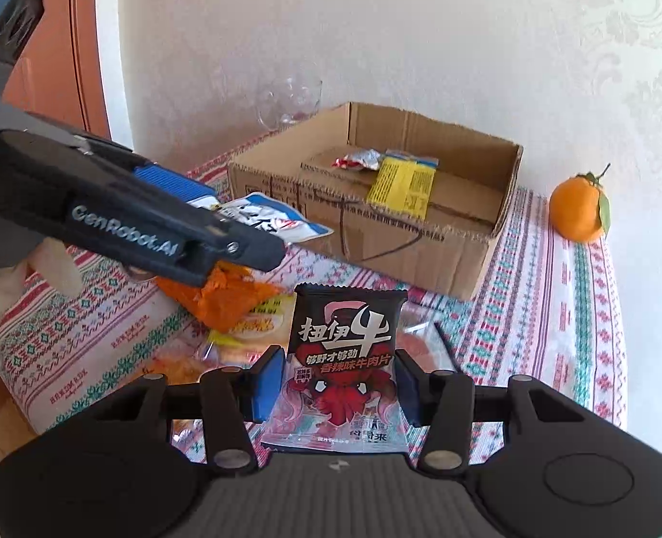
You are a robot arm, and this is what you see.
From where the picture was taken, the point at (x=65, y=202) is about 2.9 inches away.
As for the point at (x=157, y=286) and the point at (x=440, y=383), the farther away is the point at (x=157, y=286).
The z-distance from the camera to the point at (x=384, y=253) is 11.2 inches.
